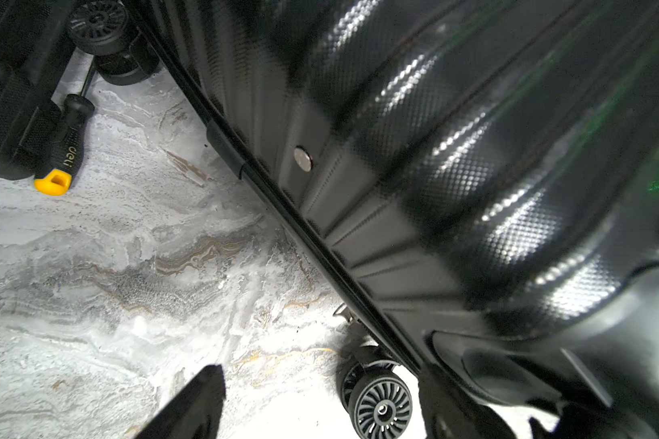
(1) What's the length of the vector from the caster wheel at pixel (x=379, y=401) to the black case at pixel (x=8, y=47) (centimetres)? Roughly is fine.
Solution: 41 centimetres
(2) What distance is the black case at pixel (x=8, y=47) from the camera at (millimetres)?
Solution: 219 millimetres
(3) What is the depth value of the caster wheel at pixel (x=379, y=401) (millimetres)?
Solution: 222 millimetres
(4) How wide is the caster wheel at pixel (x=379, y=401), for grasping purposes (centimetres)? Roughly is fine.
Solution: 5 centimetres
